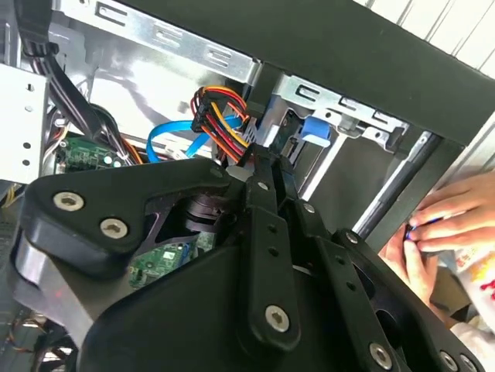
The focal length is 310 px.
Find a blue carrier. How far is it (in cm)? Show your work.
Position in the image: (313, 128)
Opposite edges: (313, 143), (321, 119)
Size in pixels = √((321 - 313)² + (143 - 119)²) = 25 px
Physical size ≈ 1.4 cm
Depth = focal length × physical size / size in pixels = 310 × 1.4 / 25 = 17.4 cm
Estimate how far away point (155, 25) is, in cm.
12.3
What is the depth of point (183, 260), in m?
0.396
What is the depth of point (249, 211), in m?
0.097
